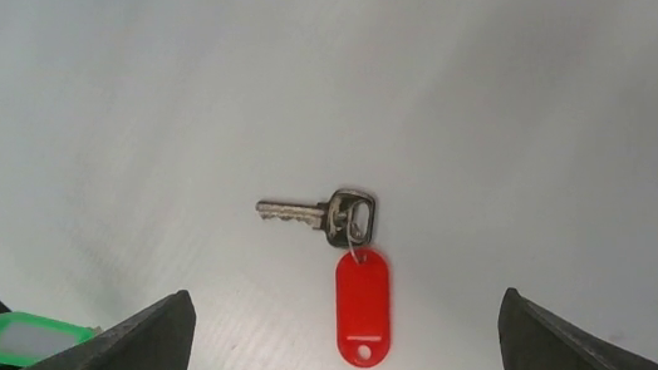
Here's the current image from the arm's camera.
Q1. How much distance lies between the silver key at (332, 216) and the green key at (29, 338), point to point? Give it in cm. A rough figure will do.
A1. 15 cm.

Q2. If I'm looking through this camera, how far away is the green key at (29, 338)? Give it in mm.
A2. 252 mm.

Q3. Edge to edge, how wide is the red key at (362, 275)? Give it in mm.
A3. 22 mm.

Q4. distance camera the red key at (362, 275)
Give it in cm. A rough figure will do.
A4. 22 cm.

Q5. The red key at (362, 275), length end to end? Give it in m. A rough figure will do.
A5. 0.05 m.

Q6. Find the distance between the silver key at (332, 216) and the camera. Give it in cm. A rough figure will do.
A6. 23 cm.

